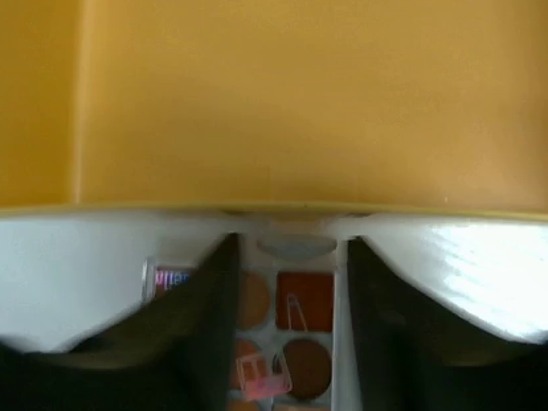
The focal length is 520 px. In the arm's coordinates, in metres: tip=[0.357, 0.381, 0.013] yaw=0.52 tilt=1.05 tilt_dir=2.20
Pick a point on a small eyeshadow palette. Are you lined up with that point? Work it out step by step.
Small eyeshadow palette: pixel (294, 344)
Going straight down, the gripper lands at: (304, 249)
Offset right in the picture ≈ -0.004 m
Offset up in the picture ≈ -0.029 m
Picture right, in the arm's axes = (cos(yaw), sin(yaw)) = (cos(0.52), sin(0.52)) = (0.868, 0.497)
Picture up, in the arm's axes = (-sin(yaw), cos(yaw)) = (-0.497, 0.868)
Move = offset right · picture right + offset up · picture up = -0.004 · (0.868, 0.497) + (-0.029) · (-0.497, 0.868) = (0.011, -0.027) m
Goal = tip + move = (0.357, 0.381) + (0.011, -0.027) = (0.368, 0.354) m
Distance to move = √(0.011² + (-0.027)²) = 0.029 m
Lined up (within 0.02 m)? 0.029 ≥ 0.02, so no
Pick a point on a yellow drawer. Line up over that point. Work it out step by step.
Yellow drawer: pixel (4, 46)
Going straight down, the gripper lands at: (304, 249)
Offset right in the picture ≈ -0.086 m
Offset up in the picture ≈ 0.061 m
Picture right, in the arm's axes = (cos(yaw), sin(yaw)) = (cos(0.52), sin(0.52)) = (0.868, 0.497)
Picture up, in the arm's axes = (-sin(yaw), cos(yaw)) = (-0.497, 0.868)
Move = offset right · picture right + offset up · picture up = -0.086 · (0.868, 0.497) + 0.061 · (-0.497, 0.868) = (-0.105, 0.010) m
Goal = tip + move = (0.357, 0.381) + (-0.105, 0.010) = (0.252, 0.391) m
Distance to move = √((-0.105)² + 0.010²) = 0.105 m
Lined up before moving (within 0.02 m)? 0.105 ≥ 0.02, so no
